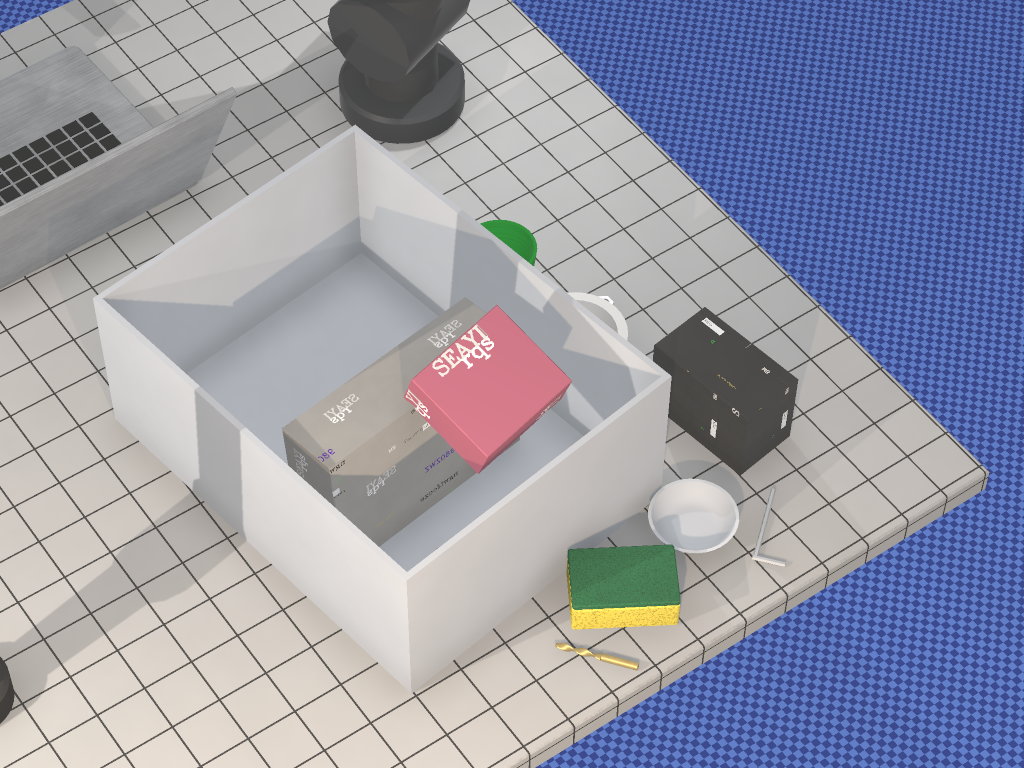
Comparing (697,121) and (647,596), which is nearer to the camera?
(647,596)

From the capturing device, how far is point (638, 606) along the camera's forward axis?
2.187m

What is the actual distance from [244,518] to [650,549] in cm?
35.2

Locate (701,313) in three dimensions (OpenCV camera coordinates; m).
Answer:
(0.170, -0.063, 2.321)

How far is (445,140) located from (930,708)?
0.926m

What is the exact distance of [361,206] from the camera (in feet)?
7.922

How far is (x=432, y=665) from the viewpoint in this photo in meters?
2.167

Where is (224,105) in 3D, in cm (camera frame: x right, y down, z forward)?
(-26.0, -25.2, 233.9)

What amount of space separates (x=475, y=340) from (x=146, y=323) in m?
0.320

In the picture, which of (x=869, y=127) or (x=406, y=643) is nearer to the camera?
(x=406, y=643)

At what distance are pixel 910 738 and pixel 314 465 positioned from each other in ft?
3.525

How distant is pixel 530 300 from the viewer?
7.439 ft

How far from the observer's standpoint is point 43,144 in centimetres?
254.1

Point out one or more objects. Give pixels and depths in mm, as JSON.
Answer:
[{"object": "hex key", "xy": [762, 532], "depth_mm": 2271}]

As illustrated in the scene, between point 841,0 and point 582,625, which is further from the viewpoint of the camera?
point 841,0

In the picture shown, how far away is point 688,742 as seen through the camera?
2954 millimetres

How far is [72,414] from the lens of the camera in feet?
7.713

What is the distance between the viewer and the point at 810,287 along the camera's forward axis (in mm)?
3378
